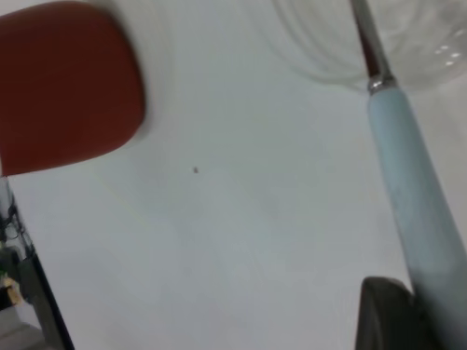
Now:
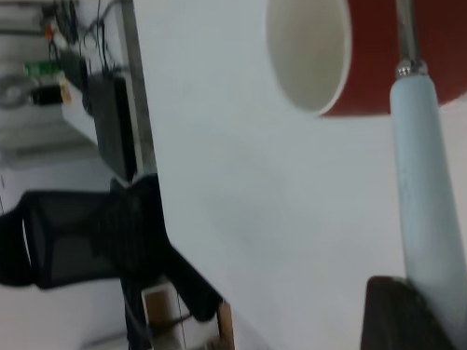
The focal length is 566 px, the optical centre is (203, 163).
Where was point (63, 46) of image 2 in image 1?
[0, 246]
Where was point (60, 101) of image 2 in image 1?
[11, 304]
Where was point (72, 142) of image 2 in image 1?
[38, 344]
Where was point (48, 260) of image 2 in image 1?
out of view
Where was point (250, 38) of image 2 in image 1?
hidden
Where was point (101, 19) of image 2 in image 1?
[12, 205]
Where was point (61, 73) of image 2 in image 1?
[5, 274]
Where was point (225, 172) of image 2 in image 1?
[92, 294]
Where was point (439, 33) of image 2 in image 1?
[61, 81]
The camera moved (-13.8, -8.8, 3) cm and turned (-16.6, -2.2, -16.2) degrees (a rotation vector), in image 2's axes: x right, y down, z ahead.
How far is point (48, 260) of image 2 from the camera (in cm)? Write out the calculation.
Match in image 1: out of view, so can't triangulate
Depth ≈ 240.2 cm
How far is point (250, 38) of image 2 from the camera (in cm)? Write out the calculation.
Match in image 1: hidden, so can't triangulate
Depth ≈ 51.9 cm
